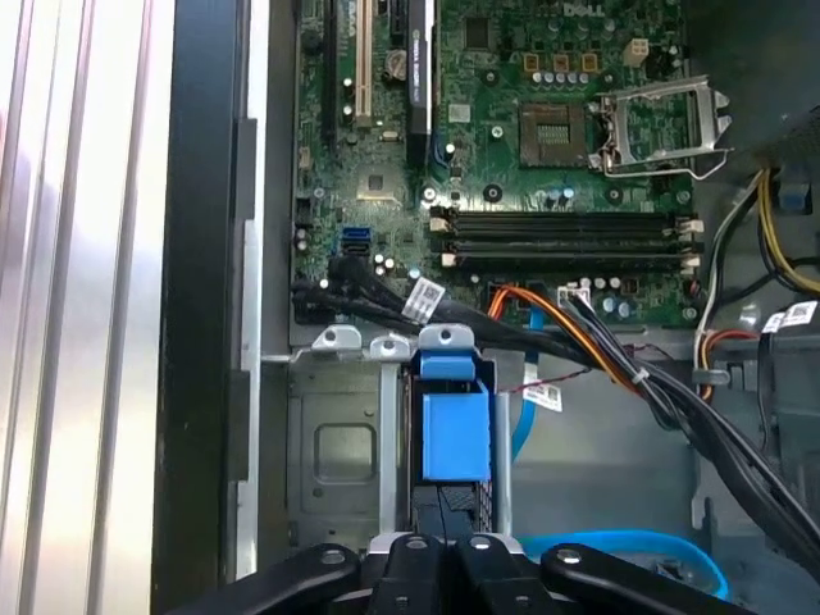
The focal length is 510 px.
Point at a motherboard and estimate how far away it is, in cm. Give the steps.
Location: (454, 127)
Opposite edges: (295, 163), (684, 163)
Apparent size = 684 - 295 = 389 px
Actual size: about 23.5 cm
Depth = focal length * actual size / apparent size = 510 * 23.5 / 389 = 30.8 cm
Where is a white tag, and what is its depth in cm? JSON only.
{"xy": [426, 297], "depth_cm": 23.3}
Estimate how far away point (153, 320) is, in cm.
32.0
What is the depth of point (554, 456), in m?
0.317
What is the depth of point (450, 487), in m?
0.160
